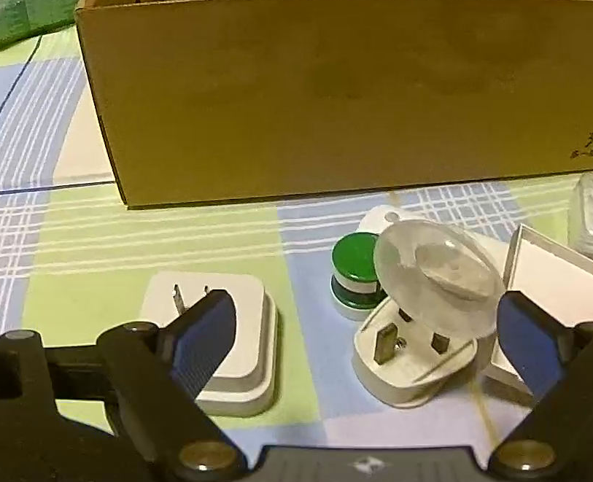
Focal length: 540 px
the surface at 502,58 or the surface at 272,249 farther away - The surface at 272,249.
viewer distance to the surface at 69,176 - 33.9 cm.
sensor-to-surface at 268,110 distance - 27.2 cm.
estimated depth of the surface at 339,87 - 26.4 cm.
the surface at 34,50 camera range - 45.1 cm.
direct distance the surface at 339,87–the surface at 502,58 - 8.8 cm.
